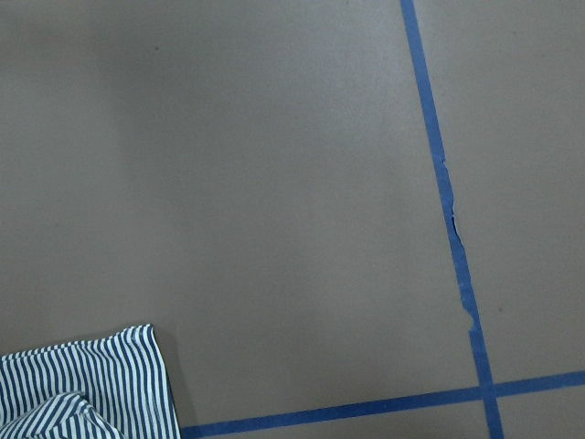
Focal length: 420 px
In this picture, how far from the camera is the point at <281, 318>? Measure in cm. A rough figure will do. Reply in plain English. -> Relative to the camera, the point at <281, 318> sits at a depth of 34 cm.
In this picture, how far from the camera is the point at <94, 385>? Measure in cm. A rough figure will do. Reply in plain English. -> Relative to the camera, the point at <94, 385> sits at a depth of 34 cm.
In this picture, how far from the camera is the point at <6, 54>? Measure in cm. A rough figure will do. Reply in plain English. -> Relative to the camera, the point at <6, 54> sits at a depth of 39 cm.
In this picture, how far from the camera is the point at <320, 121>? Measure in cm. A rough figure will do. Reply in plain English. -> Relative to the camera, the point at <320, 121> sits at a depth of 35 cm.
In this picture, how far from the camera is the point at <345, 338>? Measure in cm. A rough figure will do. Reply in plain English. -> Relative to the camera, the point at <345, 338> sits at a depth of 33 cm.
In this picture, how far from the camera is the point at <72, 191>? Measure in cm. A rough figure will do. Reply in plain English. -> Relative to the camera, the point at <72, 191> sits at a depth of 37 cm.
